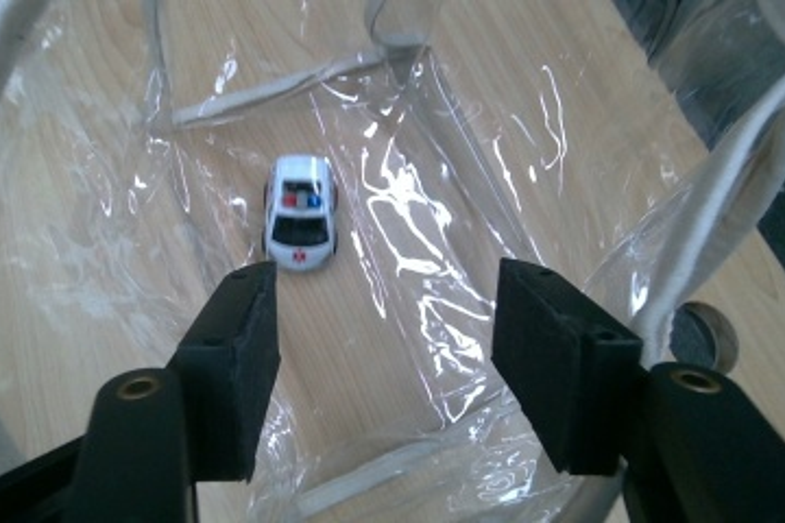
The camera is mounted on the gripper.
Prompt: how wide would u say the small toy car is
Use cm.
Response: 3.8cm

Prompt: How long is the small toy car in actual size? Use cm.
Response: 6.6cm

